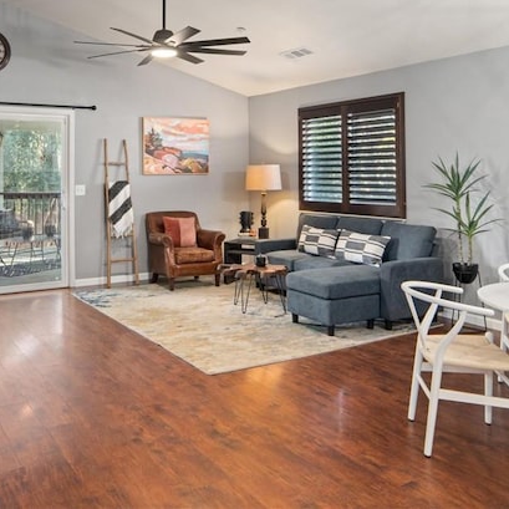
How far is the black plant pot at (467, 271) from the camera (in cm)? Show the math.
Edge pixels: (452, 271), (478, 271)
True size ≈ 23.2 cm
Size in the image = 478 − 452 = 26 px
Focal length ≈ 580 px
Distance from the camera = focal length × true size ÷ size in the image = 580 × 23.2 ÷ 26 = 517.5 cm
